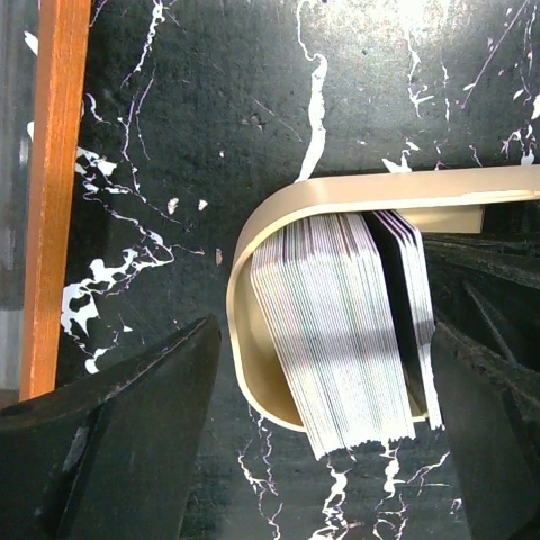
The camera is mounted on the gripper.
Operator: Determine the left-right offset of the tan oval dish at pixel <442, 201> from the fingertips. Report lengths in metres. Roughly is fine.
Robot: 0.04 metres right.
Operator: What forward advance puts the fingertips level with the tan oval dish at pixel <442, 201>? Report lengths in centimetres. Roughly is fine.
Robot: Approximately 3 centimetres.
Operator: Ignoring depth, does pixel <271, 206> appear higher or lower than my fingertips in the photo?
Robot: Higher.
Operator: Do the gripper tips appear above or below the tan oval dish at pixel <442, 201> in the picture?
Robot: Below.
